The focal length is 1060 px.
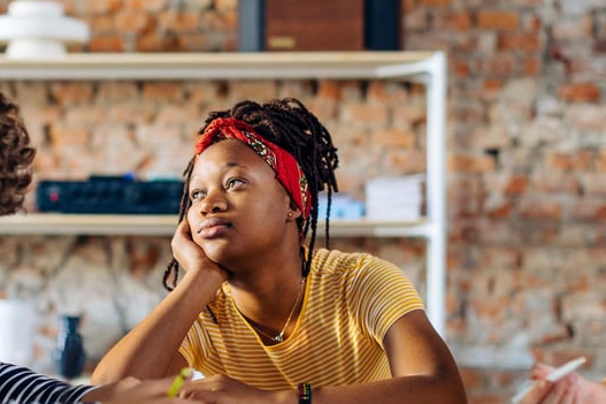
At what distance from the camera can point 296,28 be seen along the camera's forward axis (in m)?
3.36

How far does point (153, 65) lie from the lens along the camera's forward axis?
11.1 feet

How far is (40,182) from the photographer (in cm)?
340

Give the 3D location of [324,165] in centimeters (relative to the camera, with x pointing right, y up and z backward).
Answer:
(5, 8, -222)

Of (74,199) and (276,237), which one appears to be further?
(74,199)

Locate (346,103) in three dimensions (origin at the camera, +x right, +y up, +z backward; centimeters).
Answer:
(15, 34, -362)

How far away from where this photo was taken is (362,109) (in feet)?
11.9

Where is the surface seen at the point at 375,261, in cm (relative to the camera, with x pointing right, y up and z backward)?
(14, -11, -205)

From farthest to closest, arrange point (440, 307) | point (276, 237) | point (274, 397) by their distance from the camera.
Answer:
point (440, 307)
point (276, 237)
point (274, 397)

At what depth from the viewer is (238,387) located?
153 centimetres

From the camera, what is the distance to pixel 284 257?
202cm

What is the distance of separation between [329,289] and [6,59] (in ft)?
5.65

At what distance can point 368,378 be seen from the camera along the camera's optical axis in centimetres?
202

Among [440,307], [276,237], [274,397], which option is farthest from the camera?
[440,307]

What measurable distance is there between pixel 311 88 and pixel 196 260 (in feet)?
5.81

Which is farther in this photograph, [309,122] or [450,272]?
[450,272]

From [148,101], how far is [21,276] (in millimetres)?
748

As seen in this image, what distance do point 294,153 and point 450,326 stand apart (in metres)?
1.67

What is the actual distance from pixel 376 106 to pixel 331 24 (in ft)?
1.28

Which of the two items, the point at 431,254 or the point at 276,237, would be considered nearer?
the point at 276,237

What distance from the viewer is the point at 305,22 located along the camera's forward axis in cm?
336

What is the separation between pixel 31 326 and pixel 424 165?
1.41 meters

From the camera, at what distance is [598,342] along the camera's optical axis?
361cm
